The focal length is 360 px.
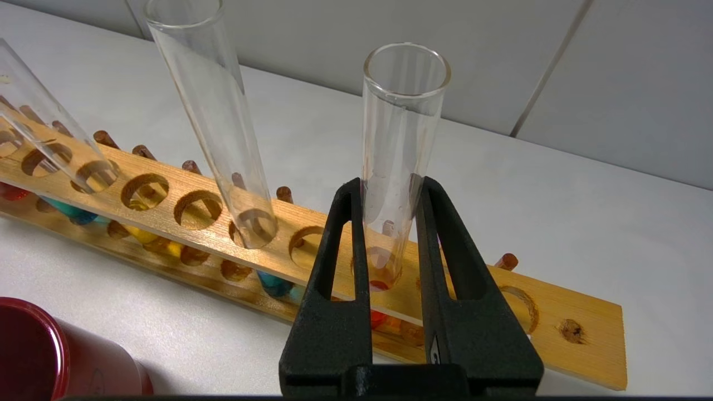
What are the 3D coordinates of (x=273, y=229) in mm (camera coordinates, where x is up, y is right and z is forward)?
(-11, -38, 162)

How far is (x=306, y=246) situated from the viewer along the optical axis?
6.91 inches

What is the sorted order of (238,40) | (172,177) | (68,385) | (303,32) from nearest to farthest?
(68,385), (172,177), (303,32), (238,40)

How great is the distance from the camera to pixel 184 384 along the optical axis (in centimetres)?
20.9

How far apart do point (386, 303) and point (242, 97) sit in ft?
0.322

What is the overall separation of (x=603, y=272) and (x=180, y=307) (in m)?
0.294

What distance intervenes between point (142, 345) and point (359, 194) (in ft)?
0.597

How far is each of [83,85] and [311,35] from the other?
229mm

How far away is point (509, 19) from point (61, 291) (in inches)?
13.93

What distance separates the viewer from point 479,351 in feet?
0.264

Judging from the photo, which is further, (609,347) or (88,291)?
(88,291)

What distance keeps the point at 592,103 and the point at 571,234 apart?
0.340 feet

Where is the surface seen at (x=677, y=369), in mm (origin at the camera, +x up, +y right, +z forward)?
(-103, 199, 226)

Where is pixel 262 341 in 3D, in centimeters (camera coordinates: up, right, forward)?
(-8.5, -6.0, 22.3)

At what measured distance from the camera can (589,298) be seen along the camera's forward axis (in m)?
0.156

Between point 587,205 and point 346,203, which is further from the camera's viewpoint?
point 587,205

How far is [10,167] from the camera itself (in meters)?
0.182

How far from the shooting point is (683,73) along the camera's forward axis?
24.3cm

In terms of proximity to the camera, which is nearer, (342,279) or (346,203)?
(346,203)

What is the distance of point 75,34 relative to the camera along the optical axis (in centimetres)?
39.3

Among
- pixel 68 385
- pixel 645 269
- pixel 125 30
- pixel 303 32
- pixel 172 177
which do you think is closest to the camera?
pixel 68 385

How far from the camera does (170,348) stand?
0.717 feet

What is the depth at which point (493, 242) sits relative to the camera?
0.269 m
